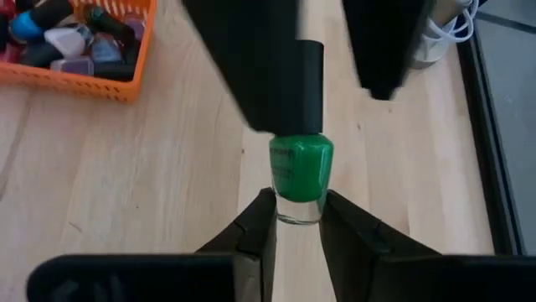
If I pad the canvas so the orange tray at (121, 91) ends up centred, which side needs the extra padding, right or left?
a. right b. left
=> b. left
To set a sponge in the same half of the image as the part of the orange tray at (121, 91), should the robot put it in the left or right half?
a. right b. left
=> b. left
